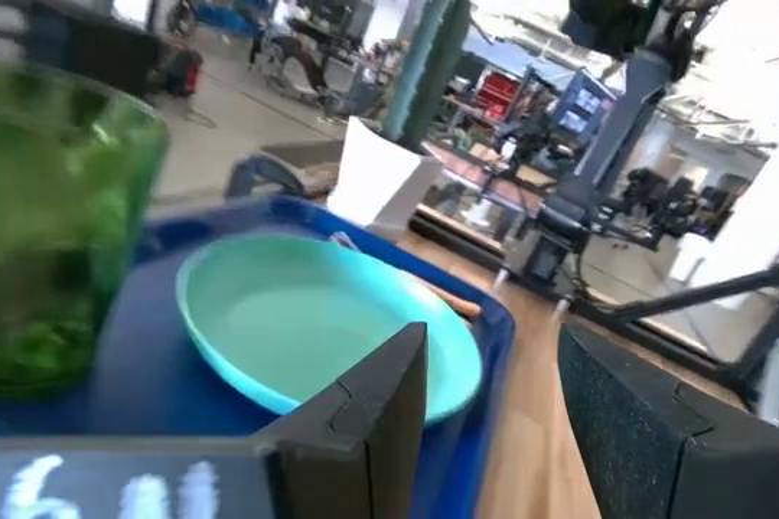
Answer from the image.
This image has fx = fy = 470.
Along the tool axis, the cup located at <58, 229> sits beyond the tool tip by 11 cm.
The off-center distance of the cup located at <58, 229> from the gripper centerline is 20 cm to the left.
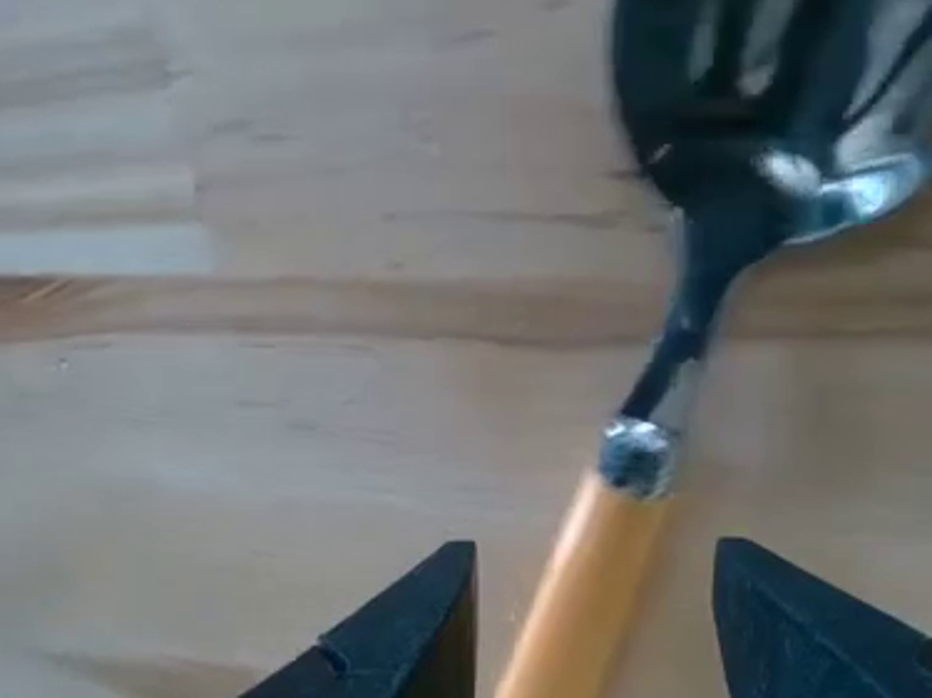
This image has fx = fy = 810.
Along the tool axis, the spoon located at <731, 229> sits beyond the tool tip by 1 cm.
